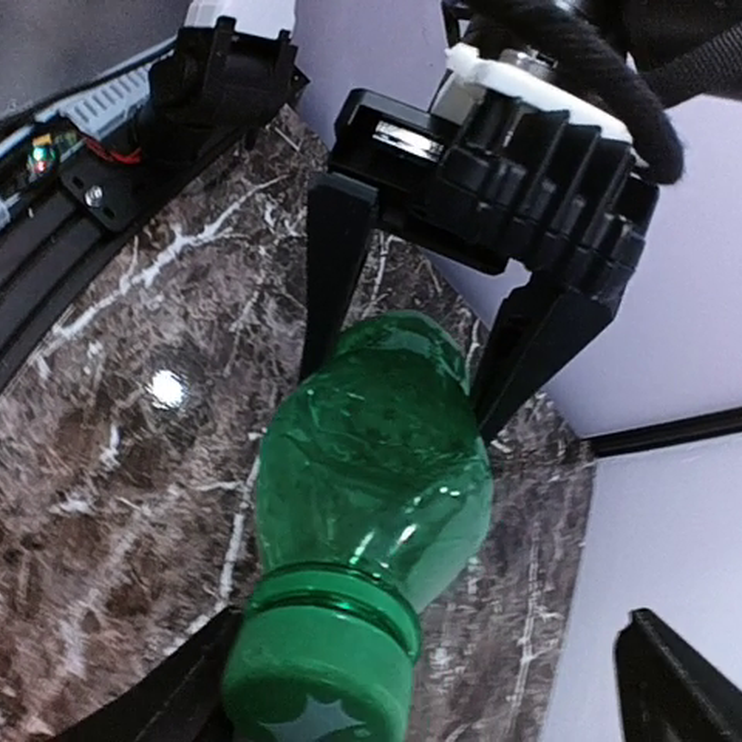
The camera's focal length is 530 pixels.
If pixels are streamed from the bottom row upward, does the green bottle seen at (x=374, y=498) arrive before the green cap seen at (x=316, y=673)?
No.
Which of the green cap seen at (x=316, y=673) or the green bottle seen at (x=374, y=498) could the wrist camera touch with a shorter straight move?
The green cap.
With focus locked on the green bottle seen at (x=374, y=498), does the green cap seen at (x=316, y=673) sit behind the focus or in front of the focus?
In front of the focus.
